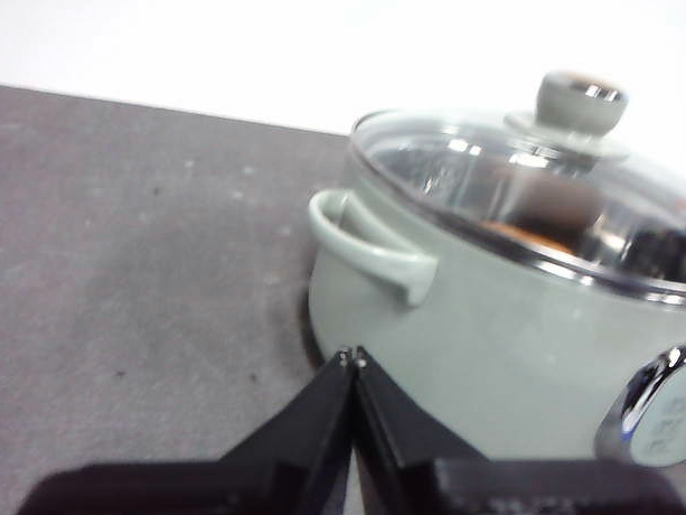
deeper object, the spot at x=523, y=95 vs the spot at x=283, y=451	The spot at x=523, y=95.
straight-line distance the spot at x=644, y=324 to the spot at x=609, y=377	0.027 m.
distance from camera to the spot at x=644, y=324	0.200 m.
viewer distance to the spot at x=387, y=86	0.781 m.
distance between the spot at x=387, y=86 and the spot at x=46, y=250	0.561 m.
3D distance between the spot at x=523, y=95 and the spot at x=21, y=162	0.730 m.
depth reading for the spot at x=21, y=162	0.476 m.
